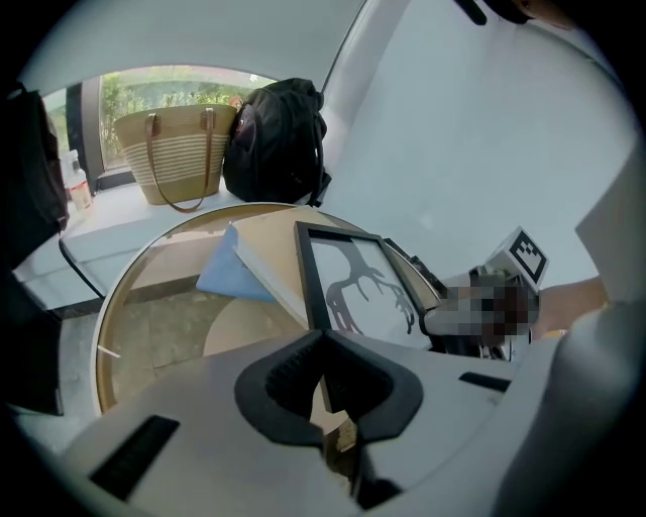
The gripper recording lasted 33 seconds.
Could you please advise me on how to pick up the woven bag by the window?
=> Lift it by its handles.
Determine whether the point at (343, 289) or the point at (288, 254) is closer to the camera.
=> the point at (343, 289)
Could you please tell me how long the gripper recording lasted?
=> The gripper recording lasted 33 seconds.
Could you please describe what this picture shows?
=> A gripper reaches towards a round glass table holding a framed picture and some flat book-like items, with a woven bag and a backpack by the window behind it.
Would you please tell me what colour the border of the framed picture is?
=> The border of the framed picture is black.
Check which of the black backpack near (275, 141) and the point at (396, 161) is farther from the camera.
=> the point at (396, 161)
